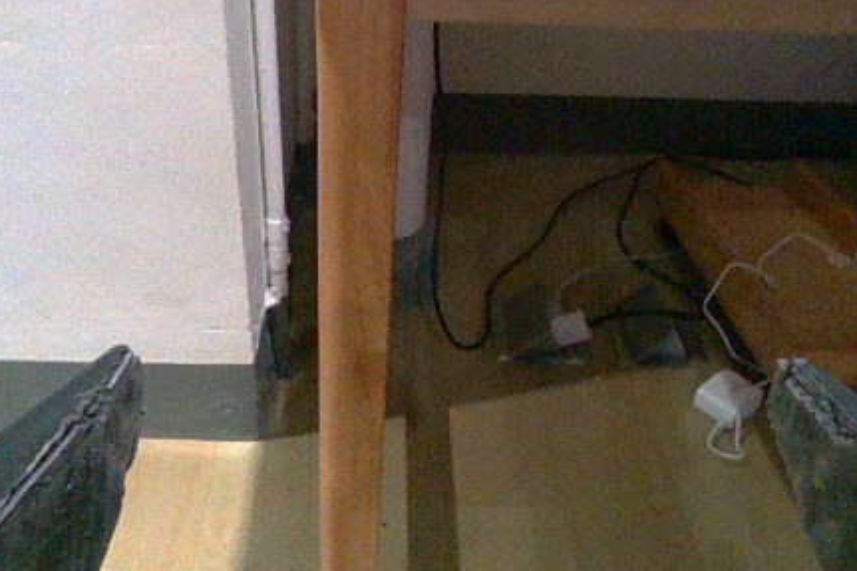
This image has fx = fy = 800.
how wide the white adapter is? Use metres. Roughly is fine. I'd say 0.06 metres.
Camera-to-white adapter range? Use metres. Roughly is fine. About 0.95 metres.
